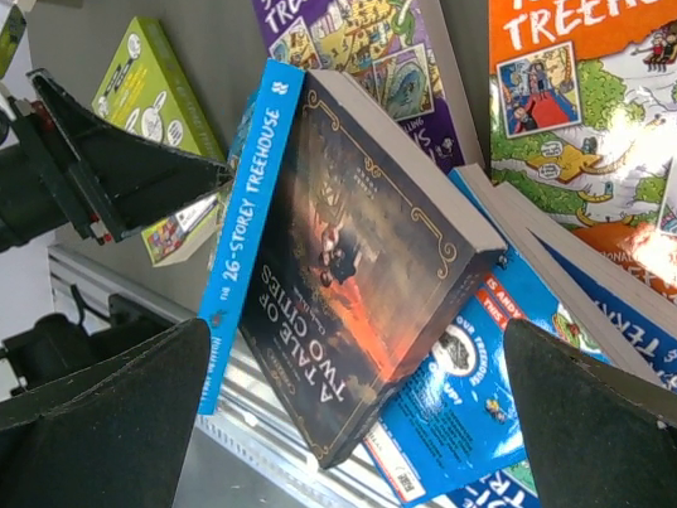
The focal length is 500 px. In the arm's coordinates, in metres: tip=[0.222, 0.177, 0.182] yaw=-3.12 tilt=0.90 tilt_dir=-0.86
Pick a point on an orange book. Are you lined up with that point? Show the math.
Orange book: at (629, 66)
Spot straight below the gripper: (484, 272)
Error right in the image ~ 0.037 m
Error up in the image ~ 0.091 m
Image right, in the arm's axes = (cos(yaw), sin(yaw)) = (cos(-3.12), sin(-3.12)) = (-1.000, -0.022)
Image up, in the arm's axes = (-sin(yaw), cos(yaw)) = (0.022, -1.000)
Move = error right * image right + error up * image up = 0.037 * (-1.000, -0.022) + 0.091 * (0.022, -1.000) = (-0.035, -0.092) m
Goal = tip + move = (0.222, 0.177) + (-0.035, -0.092) = (0.187, 0.085) m
Length of the move = sqrt((-0.035)**2 + (-0.092)**2) = 0.098 m
Lined up (within 0.02 m)? 0.098 >= 0.02, so no
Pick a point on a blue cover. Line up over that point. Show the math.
Blue cover: at (283, 80)
Spot straight below the gripper: (484, 272)
Error right in the image ~ -0.115 m
Error up in the image ~ 0.088 m
Image right, in the arm's axes = (cos(yaw), sin(yaw)) = (cos(-3.12), sin(-3.12)) = (-1.000, -0.022)
Image up, in the arm's axes = (-sin(yaw), cos(yaw)) = (0.022, -1.000)
Move = error right * image right + error up * image up = -0.115 * (-1.000, -0.022) + 0.088 * (0.022, -1.000) = (0.117, -0.085) m
Goal = tip + move = (0.222, 0.177) + (0.117, -0.085) = (0.339, 0.092) m
Length of the move = sqrt(0.117**2 + (-0.085)**2) = 0.145 m
Lined up before moving (within 0.02 m)? 0.145 >= 0.02, so no
